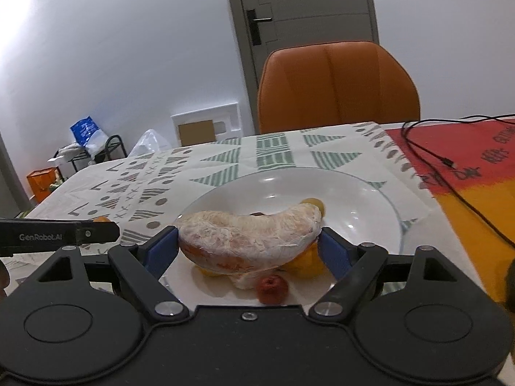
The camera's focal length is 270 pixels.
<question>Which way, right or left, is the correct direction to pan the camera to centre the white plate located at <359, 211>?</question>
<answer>right</answer>
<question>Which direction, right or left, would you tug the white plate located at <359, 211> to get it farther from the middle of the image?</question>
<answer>right</answer>
